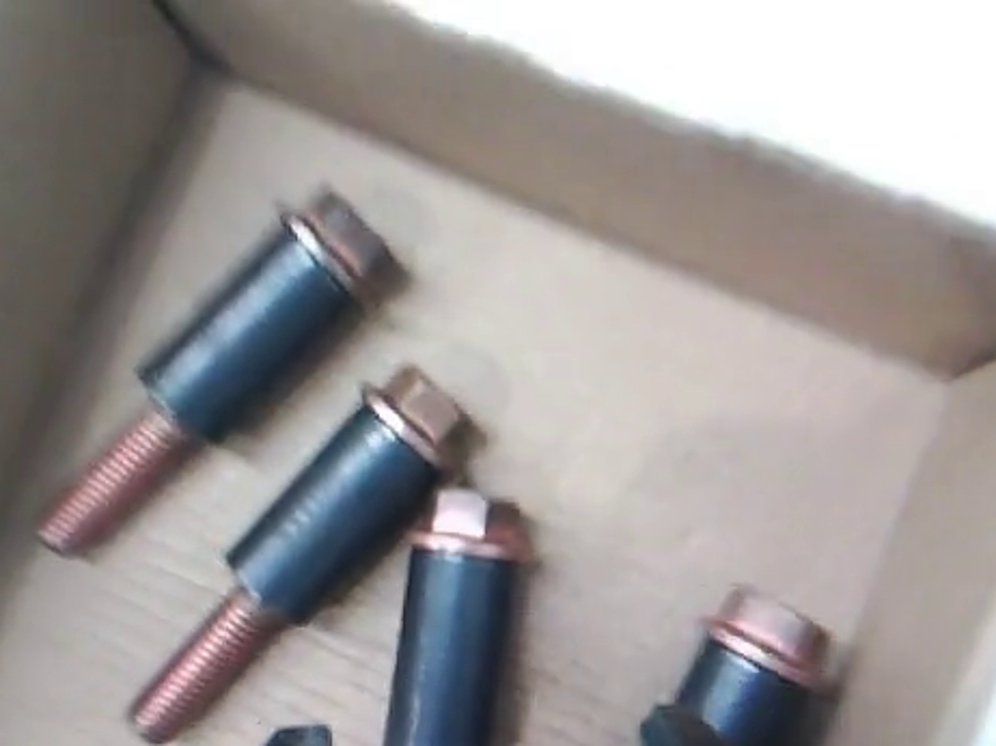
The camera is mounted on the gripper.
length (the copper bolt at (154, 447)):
28 mm
